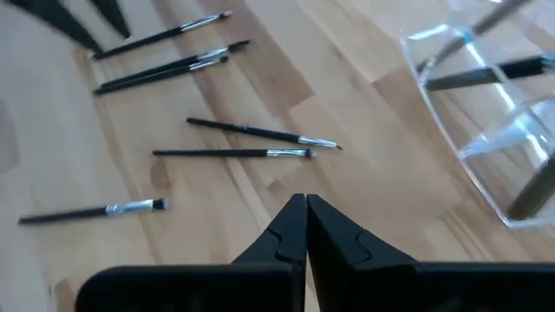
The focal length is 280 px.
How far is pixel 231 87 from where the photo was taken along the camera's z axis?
0.861ft

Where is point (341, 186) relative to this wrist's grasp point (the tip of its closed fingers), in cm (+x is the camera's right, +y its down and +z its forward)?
(3.4, 0.5, 10.8)

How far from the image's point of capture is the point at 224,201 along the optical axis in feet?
0.742

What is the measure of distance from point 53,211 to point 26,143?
3.37 inches

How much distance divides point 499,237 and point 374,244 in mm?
179

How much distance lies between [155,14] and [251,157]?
0.211 meters

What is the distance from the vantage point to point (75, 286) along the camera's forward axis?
21.9 centimetres

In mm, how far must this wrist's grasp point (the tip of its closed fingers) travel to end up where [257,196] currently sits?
120

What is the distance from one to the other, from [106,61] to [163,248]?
0.212 m

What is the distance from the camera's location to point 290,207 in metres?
0.091

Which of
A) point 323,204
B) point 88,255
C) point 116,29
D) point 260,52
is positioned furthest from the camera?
point 260,52

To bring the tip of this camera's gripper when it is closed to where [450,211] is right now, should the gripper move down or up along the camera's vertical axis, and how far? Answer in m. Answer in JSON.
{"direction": "down", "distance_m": 0.021}

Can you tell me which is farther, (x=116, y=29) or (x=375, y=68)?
(x=375, y=68)

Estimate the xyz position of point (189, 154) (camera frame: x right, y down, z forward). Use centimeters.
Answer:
(-8.1, -0.2, 24.4)

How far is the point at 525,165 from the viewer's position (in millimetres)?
203

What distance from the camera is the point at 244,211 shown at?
0.221 m

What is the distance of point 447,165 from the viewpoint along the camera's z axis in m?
0.212

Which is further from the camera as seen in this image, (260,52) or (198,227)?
(260,52)

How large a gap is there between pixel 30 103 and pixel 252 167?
255 millimetres

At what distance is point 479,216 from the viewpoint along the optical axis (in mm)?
196

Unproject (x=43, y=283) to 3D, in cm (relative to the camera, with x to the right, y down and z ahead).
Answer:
(-19.2, 10.2, 22.3)

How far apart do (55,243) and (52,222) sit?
20 mm

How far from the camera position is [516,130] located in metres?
0.212

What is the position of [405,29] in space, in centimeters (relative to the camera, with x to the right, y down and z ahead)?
(11.3, -11.7, 25.8)

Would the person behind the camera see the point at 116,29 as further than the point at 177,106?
No

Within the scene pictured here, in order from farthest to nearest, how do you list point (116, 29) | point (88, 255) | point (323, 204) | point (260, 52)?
point (260, 52) → point (88, 255) → point (116, 29) → point (323, 204)

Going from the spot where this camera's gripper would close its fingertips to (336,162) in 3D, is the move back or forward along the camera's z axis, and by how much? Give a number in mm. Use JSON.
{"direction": "forward", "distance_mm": 115}
